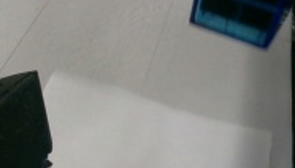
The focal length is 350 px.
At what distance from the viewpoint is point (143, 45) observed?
0.267m

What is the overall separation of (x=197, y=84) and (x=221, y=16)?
0.402ft

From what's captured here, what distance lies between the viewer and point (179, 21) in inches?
11.34

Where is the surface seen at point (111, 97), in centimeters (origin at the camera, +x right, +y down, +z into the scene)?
(-2.3, 0.9, 23.3)

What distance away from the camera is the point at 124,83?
0.794ft

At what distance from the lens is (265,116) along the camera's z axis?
9.23 inches

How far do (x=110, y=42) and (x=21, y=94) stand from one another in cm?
18.8

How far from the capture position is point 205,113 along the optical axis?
0.760 ft

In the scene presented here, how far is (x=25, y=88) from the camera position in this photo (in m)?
0.081

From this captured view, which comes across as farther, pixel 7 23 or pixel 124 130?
pixel 7 23

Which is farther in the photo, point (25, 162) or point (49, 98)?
point (49, 98)

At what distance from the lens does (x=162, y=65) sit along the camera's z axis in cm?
25.5

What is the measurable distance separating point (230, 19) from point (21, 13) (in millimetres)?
195

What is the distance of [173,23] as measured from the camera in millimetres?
286

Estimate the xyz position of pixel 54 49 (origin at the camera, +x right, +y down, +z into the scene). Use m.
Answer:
(-0.064, -0.023, 0.256)

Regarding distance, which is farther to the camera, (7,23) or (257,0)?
(7,23)

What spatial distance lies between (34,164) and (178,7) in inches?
9.35

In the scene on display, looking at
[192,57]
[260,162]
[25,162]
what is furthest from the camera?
[192,57]

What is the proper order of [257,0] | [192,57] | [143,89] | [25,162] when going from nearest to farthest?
[25,162]
[257,0]
[143,89]
[192,57]

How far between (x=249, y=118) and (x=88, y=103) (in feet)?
0.359

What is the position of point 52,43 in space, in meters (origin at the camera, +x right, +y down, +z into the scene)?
(-0.065, -0.028, 0.259)

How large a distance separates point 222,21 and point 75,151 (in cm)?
12.2

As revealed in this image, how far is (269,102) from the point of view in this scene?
0.797 ft
